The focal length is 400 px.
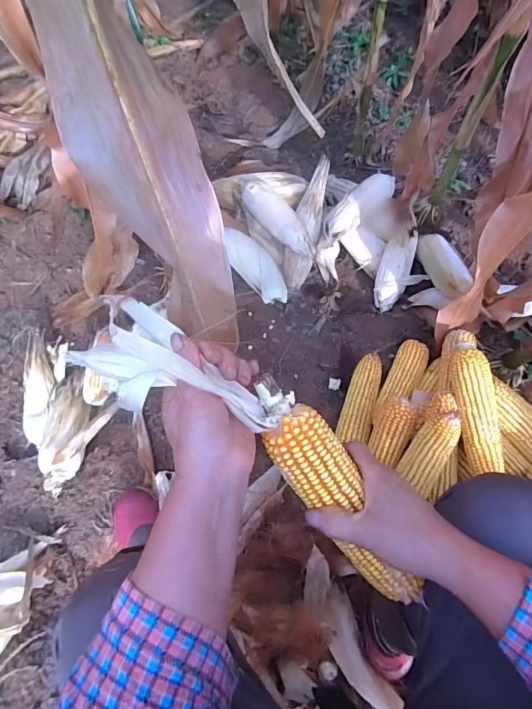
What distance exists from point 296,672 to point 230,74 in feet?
5.096

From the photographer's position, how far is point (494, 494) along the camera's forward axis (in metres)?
0.374

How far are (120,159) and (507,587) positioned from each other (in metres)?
0.439

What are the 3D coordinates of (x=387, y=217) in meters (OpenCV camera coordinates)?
(0.288, -0.323, 0.927)

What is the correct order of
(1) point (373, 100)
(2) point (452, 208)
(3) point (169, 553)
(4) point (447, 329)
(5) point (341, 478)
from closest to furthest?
(3) point (169, 553) → (5) point (341, 478) → (4) point (447, 329) → (2) point (452, 208) → (1) point (373, 100)

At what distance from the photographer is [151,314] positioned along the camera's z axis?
35.6 centimetres

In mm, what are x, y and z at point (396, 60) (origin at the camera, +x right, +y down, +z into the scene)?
(430, -969, 1270)

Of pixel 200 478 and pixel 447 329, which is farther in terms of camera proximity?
pixel 447 329

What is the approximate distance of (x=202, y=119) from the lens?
124.8cm

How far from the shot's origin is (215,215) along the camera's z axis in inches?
15.22

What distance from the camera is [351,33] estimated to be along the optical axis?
1262 millimetres

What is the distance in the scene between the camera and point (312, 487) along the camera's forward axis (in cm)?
35.4

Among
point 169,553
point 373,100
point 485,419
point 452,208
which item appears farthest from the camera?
point 373,100

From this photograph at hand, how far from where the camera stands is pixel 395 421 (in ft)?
2.292

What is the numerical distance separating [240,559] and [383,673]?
10.62 inches

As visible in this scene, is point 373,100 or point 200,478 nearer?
point 200,478

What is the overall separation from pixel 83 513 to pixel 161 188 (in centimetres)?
73.2

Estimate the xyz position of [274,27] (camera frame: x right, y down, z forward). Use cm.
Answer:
(2.7, -104.6, 124.2)

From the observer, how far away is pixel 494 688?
340 millimetres

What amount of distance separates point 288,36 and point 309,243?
0.977 meters

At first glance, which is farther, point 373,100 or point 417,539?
point 373,100

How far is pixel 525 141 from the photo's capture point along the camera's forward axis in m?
0.551

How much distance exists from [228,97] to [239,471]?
1.338 metres
